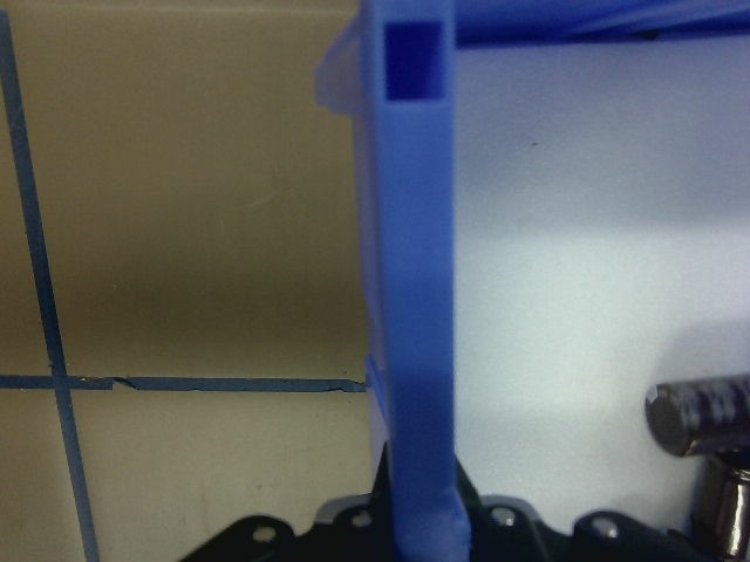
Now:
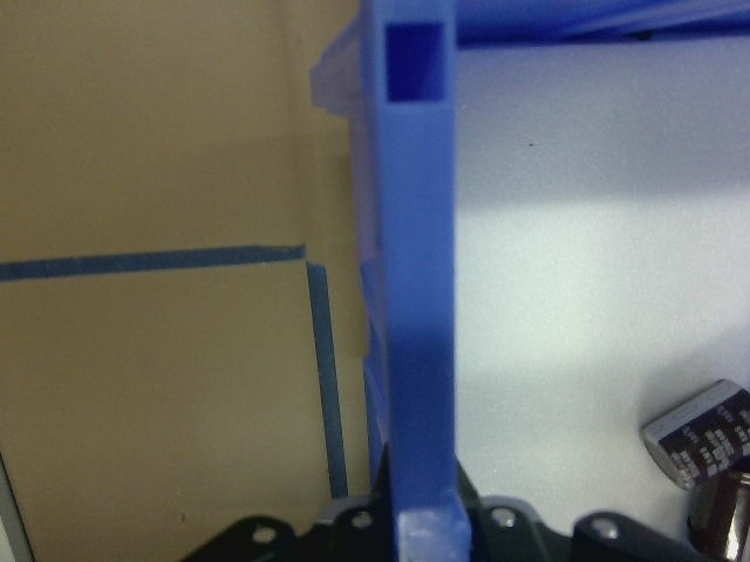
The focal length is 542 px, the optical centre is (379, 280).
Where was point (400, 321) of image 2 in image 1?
moved
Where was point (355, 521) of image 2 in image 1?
on the gripper
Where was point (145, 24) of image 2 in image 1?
out of view
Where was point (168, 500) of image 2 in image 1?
out of view
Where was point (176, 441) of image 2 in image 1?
out of view
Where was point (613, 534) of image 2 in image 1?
on the gripper
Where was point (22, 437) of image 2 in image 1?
out of view
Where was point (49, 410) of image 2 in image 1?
out of view
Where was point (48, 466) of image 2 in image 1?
out of view
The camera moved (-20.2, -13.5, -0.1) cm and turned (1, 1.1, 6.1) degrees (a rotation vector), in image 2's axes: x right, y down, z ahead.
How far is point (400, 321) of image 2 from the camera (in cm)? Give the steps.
In image 1: it moved, so can't triangulate
Depth ~ 9.9 cm
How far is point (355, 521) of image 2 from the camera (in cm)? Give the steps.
In image 1: it moves with the camera, so can't triangulate
Depth ~ 11.2 cm
